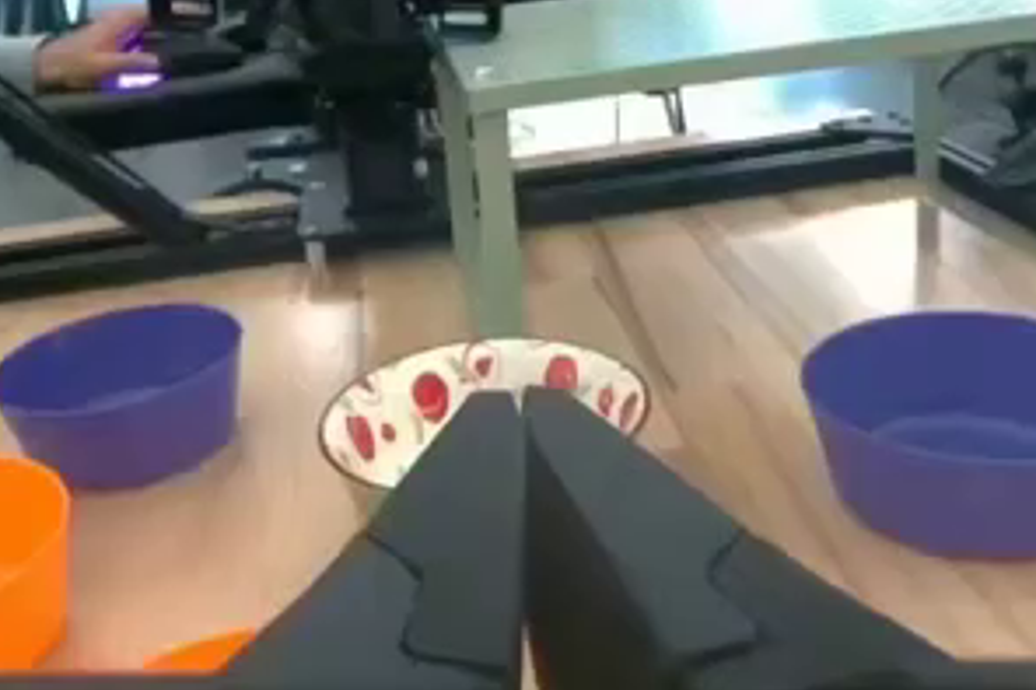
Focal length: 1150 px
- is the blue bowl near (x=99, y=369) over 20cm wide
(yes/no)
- No.
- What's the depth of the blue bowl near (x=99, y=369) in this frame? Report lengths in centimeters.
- Approx. 56.2cm.
